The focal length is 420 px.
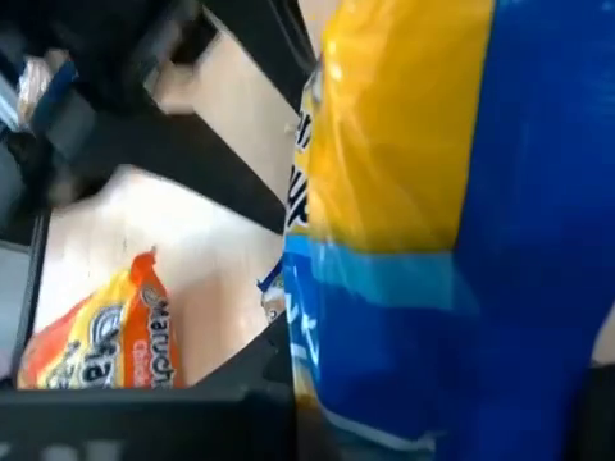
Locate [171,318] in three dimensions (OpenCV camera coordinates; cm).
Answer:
(-6.6, 4.3, 20.9)

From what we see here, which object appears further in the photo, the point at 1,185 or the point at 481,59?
the point at 1,185

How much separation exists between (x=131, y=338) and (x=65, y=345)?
0.037 meters

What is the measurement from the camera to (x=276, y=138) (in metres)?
0.210

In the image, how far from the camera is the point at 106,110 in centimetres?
14.1

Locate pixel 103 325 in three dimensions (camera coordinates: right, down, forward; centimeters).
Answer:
(-9.4, 4.4, 19.8)

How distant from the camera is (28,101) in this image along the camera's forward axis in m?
0.155

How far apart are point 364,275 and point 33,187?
0.145m

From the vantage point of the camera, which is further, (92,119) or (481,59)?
(92,119)

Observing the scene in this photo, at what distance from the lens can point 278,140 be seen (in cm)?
20.8

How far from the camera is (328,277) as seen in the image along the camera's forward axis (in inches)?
2.55

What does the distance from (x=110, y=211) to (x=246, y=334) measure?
0.190 m

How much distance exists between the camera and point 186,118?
0.162m

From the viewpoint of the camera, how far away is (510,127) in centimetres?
5.4

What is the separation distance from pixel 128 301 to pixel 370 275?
167mm

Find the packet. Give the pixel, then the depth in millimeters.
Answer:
[477,205], 56 millimeters

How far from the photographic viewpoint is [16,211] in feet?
0.514

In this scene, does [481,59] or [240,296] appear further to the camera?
[240,296]
